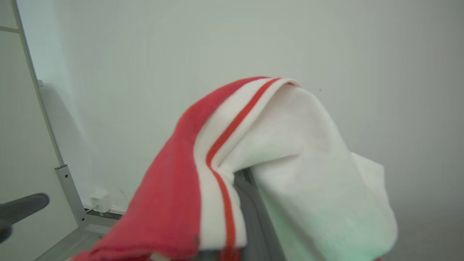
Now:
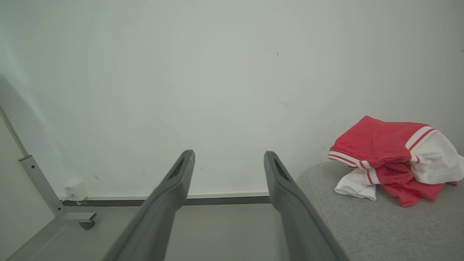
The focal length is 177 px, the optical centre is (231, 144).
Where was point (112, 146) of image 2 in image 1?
[141, 164]
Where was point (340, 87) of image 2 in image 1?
[391, 129]
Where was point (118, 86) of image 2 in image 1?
[155, 108]
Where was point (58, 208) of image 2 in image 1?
[82, 219]
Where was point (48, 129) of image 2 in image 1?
[86, 140]
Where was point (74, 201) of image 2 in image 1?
[98, 212]
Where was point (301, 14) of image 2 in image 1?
[351, 49]
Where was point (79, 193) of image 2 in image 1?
[103, 205]
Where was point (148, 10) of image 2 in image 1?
[193, 40]
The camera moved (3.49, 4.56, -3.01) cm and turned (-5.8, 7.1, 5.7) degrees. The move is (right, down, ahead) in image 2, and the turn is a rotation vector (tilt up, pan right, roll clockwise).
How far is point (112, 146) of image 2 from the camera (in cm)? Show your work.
Same point in image 1: (141, 164)
Lens distortion: small
With the camera's turn undone = (141, 164) rotated by (5.8, -7.1, -5.7) degrees = (114, 157)
Shift in y = 157 - 146 = 11 px
Pixels from centre = 157 - 144 = 13 px
Depth = (focal length * move down - pixels from centre * move ahead) / shift = (177 * 4.56 - 13 * (-3.01)) / 11 = (807.12 - (-39.13)) / 11 = 846.25 / 11 = 76.9 cm
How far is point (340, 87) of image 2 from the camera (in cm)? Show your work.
Same point in image 1: (391, 129)
Lens distortion: too large to triangulate
Depth: about 55.6 cm
